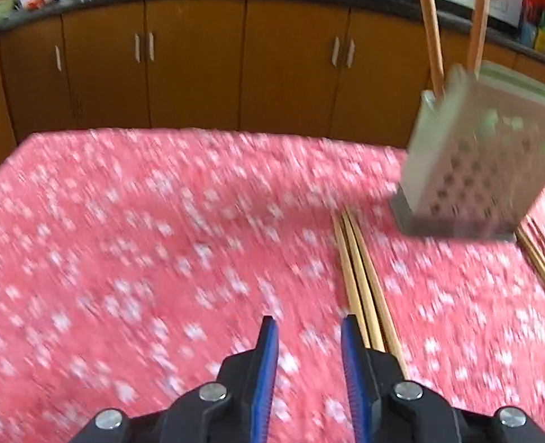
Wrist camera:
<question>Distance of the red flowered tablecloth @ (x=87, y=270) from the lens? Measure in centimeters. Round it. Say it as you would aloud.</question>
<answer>twenty-two centimetres</answer>
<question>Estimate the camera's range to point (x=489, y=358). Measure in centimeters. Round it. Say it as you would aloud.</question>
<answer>eighteen centimetres</answer>
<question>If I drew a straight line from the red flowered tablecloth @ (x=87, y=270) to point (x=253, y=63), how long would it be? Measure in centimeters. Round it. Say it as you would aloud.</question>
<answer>one hundred eighteen centimetres</answer>
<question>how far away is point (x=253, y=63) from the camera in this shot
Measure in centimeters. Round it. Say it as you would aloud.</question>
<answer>one hundred twenty-one centimetres</answer>
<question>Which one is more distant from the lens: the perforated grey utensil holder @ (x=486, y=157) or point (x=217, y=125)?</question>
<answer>point (x=217, y=125)</answer>
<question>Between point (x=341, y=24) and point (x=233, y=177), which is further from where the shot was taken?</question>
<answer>point (x=341, y=24)</answer>
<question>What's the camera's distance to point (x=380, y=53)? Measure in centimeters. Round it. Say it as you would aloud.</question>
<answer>one hundred eighteen centimetres</answer>
